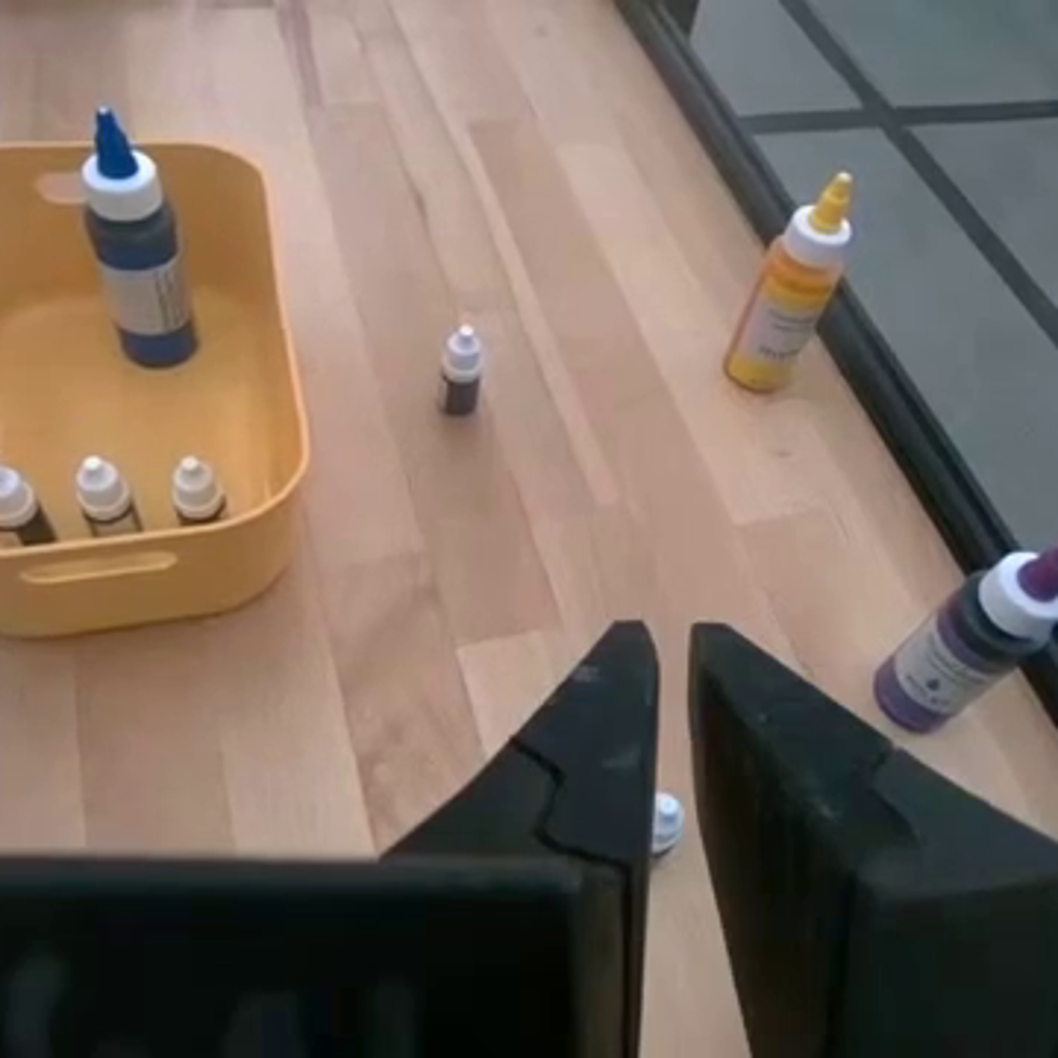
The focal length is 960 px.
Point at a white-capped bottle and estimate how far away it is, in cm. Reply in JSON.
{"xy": [107, 501], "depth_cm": 35.6}
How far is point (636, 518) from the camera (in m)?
0.435
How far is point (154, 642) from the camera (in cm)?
36.4
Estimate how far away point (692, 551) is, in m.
0.431
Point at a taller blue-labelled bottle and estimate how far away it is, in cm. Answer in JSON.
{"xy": [127, 207], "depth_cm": 37.0}
